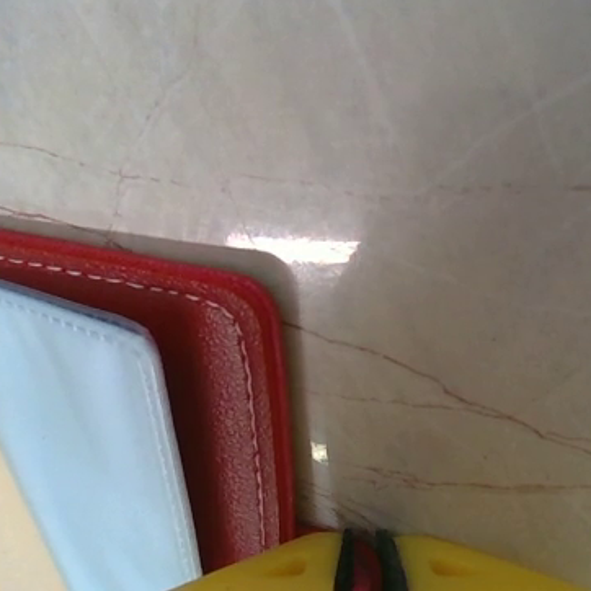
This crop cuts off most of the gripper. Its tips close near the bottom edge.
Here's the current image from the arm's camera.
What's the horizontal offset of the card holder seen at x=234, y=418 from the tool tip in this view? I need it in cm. That's 1.7 cm left.
